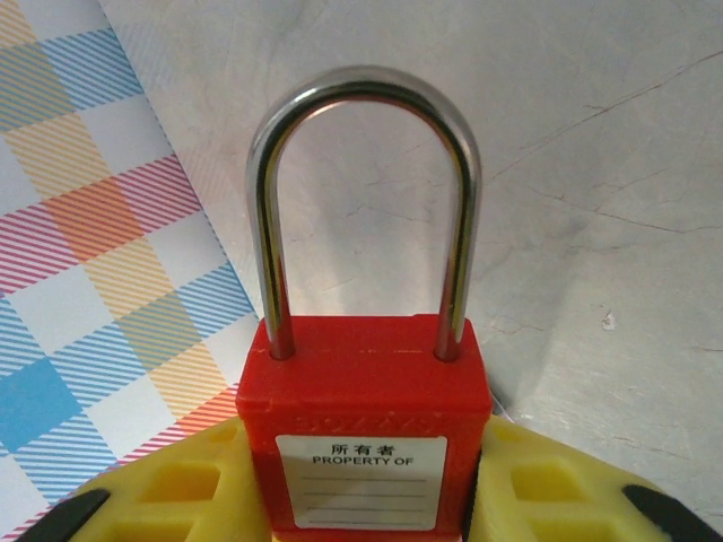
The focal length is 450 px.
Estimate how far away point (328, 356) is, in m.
0.076
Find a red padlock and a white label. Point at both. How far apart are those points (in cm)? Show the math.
Red padlock: at (365, 412), depth ≈ 6.7 cm
White label: at (347, 482), depth ≈ 7.6 cm
Gap in the image plane ≈ 1.5 cm
Depth gap = 7.6 − 6.7 = 0.9 cm
Total distance = √(gap in the image plane² + depth gap²) = √(1.5² + 0.9²) = 1.7 cm
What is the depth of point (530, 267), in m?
0.215
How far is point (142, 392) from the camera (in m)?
0.623
